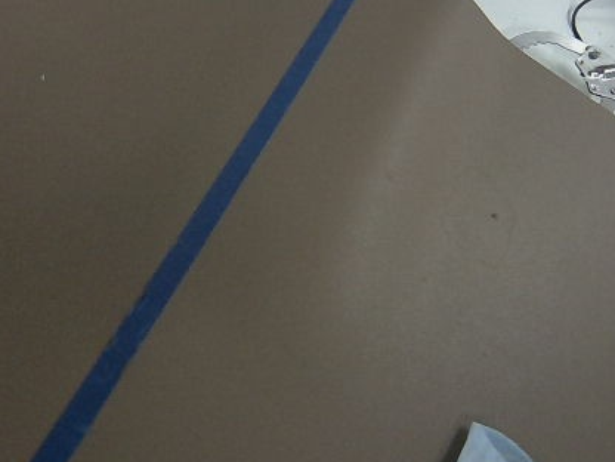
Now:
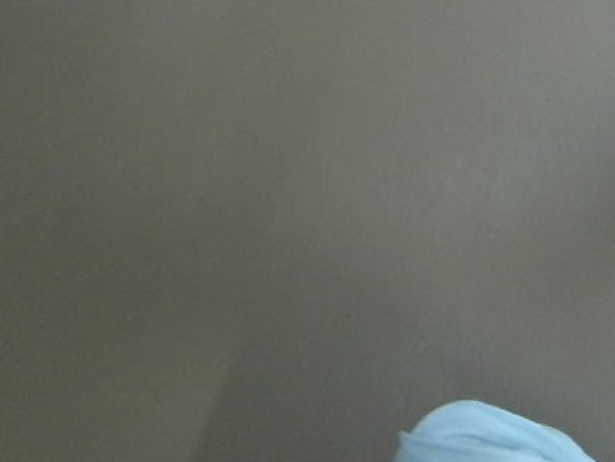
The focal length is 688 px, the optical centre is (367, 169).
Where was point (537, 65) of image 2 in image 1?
out of view
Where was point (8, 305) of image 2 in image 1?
out of view
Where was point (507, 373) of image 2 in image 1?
out of view
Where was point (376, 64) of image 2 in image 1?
[543, 312]
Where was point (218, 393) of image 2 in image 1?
out of view
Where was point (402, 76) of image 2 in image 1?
[565, 321]
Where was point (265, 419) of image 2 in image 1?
out of view
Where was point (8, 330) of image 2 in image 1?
out of view
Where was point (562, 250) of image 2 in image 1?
out of view
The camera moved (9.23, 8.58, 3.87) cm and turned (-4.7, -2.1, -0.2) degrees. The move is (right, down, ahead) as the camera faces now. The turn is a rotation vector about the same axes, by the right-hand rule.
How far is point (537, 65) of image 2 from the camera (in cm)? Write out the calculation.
Match in image 1: out of view, so can't triangulate
Estimated depth ≈ 32.9 cm
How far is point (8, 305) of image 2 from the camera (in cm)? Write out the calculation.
Match in image 1: out of view, so can't triangulate
Estimated depth ≈ 20.2 cm
